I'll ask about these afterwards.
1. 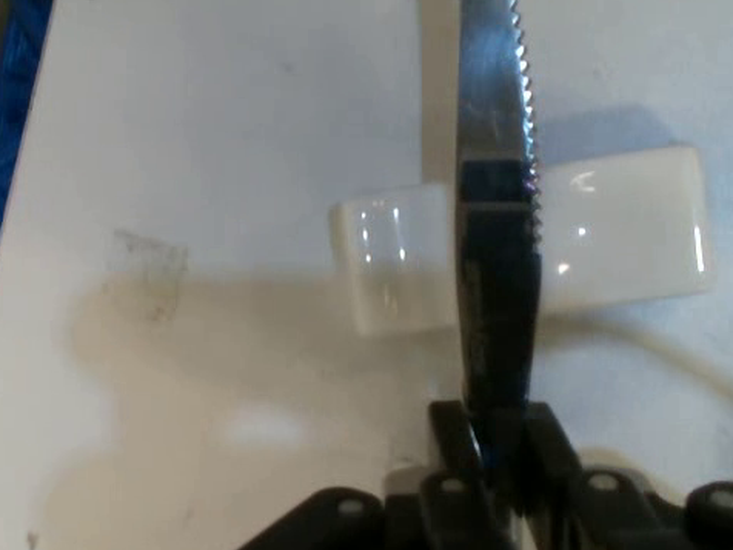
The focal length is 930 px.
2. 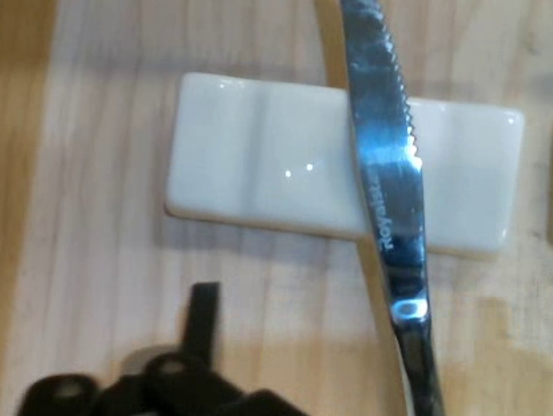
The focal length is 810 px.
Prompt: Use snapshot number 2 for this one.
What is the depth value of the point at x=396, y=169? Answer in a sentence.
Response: From where the picture was taken, the point at x=396, y=169 is about 23.8 centimeters away.

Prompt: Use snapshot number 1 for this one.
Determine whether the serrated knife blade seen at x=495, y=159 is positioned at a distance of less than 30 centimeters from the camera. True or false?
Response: true

